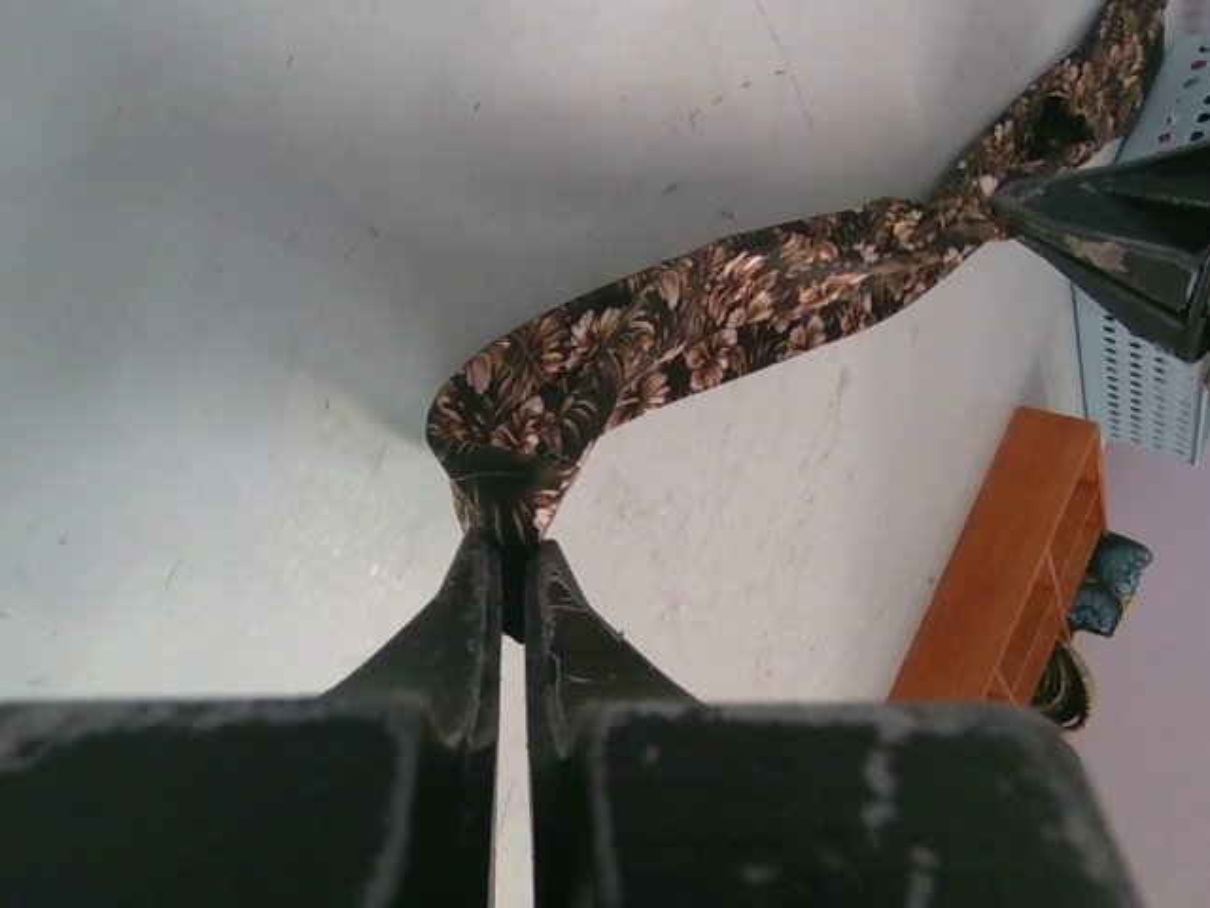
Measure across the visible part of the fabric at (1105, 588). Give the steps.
Real size: about 7.9 cm
Edge pixels: (1084, 631), (1130, 540)
Size in the image = sqrt((1130 - 1084)^2 + (631 - 540)^2) = 102 px
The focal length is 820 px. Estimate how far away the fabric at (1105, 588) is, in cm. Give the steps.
Distance from the camera = focal length * real size / size in the image = 820 * 7.9 / 102 = 63.5 cm
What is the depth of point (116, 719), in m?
0.034
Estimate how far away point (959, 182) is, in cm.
35.0
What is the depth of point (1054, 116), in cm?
40.6
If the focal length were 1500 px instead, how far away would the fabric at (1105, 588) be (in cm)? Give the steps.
Distance from the camera = focal length * real size / size in the image = 1500 * 7.9 / 102 = 116.2 cm
